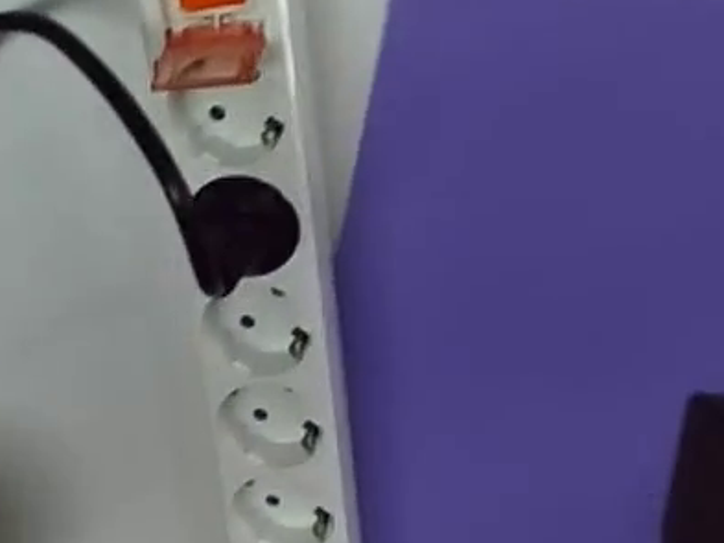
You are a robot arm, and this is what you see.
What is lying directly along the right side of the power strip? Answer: A flat purple surface is along the right side of the power strip.
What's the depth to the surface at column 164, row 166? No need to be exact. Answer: Roughly 0.48 m.
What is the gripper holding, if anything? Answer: Nothing that can be seen
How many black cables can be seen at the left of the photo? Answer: There is one black cable.
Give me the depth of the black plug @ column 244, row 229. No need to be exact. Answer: Roughly 0.48 m.
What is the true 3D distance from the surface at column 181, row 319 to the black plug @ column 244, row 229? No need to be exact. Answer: Roughly 0.08 m.
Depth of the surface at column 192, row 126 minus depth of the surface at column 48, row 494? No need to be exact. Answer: Roughly -0.14 m.
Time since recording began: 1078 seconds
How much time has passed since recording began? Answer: 1078 seconds
